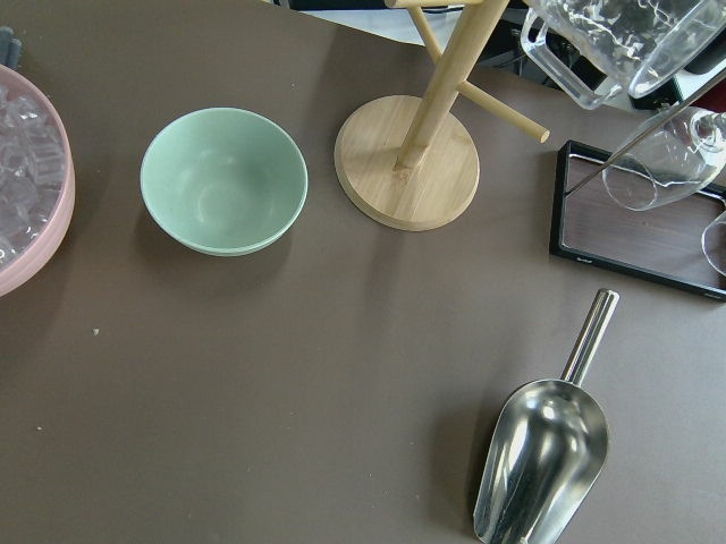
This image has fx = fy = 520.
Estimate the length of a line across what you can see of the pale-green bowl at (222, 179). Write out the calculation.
True size: about 13.4 cm
Opposite edges: (140, 181), (307, 181)
Apparent size = 307 - 140 = 167 px
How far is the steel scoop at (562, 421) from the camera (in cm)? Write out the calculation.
True size: about 9.1 cm
Opposite edges: (504, 404), (608, 435)
Apparent size = sqrt((608 - 504)^2 + (435 - 404)^2) = 109 px
Distance = focal length * true size / apparent size = 520 * 9.1 / 109 = 43.4 cm
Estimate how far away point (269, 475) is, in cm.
42.0
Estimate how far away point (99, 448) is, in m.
0.404
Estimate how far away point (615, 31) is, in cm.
26.5
